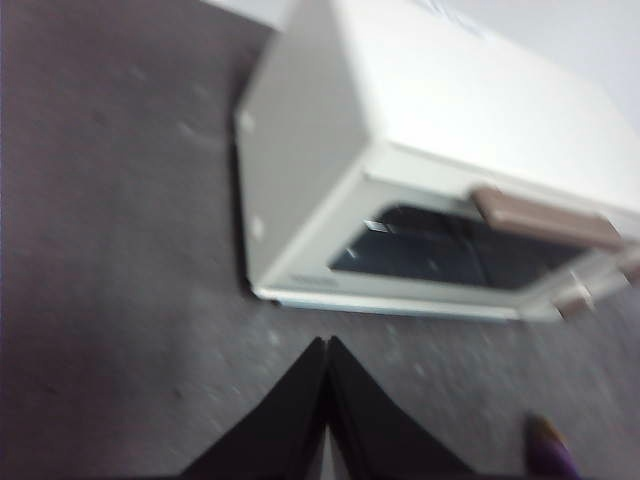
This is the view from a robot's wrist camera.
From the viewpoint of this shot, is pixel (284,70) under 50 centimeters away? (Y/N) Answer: Y.
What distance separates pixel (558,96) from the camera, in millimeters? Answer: Approx. 401 millimeters.
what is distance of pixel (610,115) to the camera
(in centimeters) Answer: Approx. 45.2 centimeters.
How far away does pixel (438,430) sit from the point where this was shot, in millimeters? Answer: Approx. 396 millimeters.
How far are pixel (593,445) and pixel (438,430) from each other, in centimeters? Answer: Approx. 21.1 centimeters.
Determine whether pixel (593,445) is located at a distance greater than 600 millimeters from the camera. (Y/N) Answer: N.
